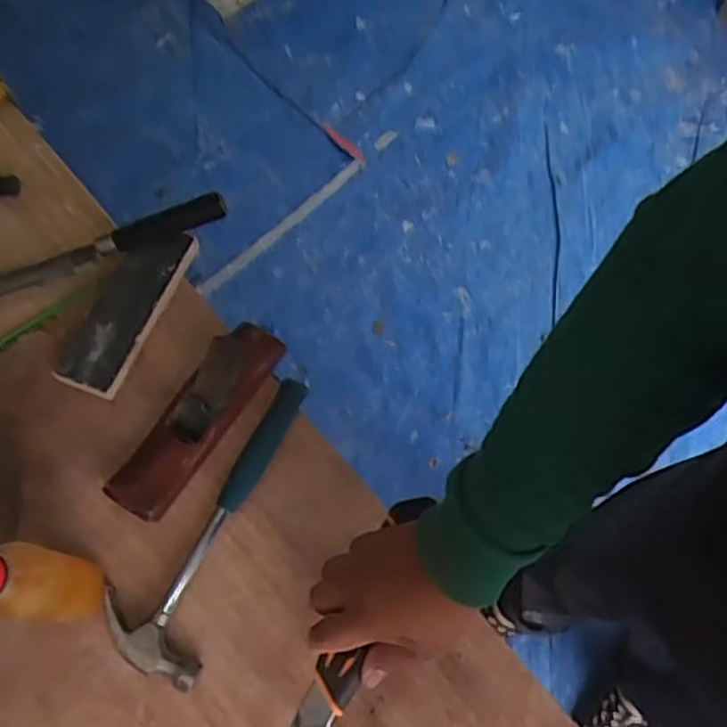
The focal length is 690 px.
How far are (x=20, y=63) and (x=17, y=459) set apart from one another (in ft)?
4.178

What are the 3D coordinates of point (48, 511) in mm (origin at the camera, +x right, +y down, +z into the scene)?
(-271, 127, 596)

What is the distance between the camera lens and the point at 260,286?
4.554 ft

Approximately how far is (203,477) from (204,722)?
0.635 feet

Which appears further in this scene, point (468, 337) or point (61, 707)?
point (468, 337)

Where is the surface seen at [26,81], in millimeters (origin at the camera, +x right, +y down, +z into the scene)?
(-739, -618, 1521)

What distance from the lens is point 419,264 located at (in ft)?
4.520

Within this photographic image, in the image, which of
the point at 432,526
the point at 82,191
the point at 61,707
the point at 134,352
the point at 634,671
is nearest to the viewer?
the point at 432,526

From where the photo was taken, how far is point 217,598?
573 mm

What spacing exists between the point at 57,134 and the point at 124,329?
1.131 meters

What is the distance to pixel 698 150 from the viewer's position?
1.305 metres

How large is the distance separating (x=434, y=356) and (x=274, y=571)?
2.450ft

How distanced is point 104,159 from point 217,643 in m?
1.269

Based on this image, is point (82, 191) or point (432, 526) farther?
point (82, 191)

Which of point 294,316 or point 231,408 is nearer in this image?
point 231,408

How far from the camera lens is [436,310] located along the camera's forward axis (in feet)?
4.413

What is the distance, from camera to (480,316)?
136.9 cm

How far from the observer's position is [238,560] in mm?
585

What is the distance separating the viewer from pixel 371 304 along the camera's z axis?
1344mm

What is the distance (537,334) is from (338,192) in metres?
0.526

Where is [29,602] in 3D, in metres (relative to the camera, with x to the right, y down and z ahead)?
(-0.220, 0.157, 0.457)

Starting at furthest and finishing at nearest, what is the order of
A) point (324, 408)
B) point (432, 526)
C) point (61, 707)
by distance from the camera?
1. point (324, 408)
2. point (61, 707)
3. point (432, 526)

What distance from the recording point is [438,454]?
3.893 ft
